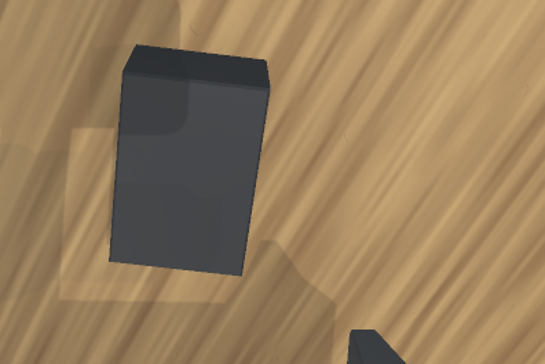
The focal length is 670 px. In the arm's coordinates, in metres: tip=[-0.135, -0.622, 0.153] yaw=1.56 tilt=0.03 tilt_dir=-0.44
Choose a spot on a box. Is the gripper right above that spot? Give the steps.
Box: at (187, 159)
Where the gripper would land: (191, 196)
Offset right in the picture ~ -0.001 m
Offset up in the picture ~ 0.013 m
Picture right, in the arm's axes = (cos(yaw), sin(yaw)) = (cos(1.56), sin(1.56)) = (0.011, 1.000)
Picture up, in the arm's axes = (-sin(yaw), cos(yaw)) = (-1.000, 0.011)
Move = offset right * picture right + offset up * picture up = -0.001 * (0.011, 1.000) + 0.013 * (-1.000, 0.011) = (-0.013, -0.001) m
Target = tip + move = (-0.135, -0.622) + (-0.013, -0.001) = (-0.148, -0.623) m
Distance to move = sqrt((-0.013)**2 + (-0.001)**2) = 0.013 m
Lined up (within 0.02 m)? 0.013 < 0.02, so yes
